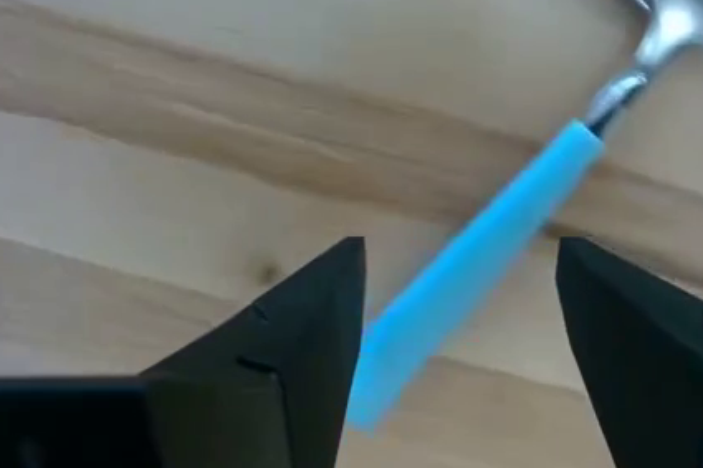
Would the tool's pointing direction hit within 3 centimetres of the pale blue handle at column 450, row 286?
Yes
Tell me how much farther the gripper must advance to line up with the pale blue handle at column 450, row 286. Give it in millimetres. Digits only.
15
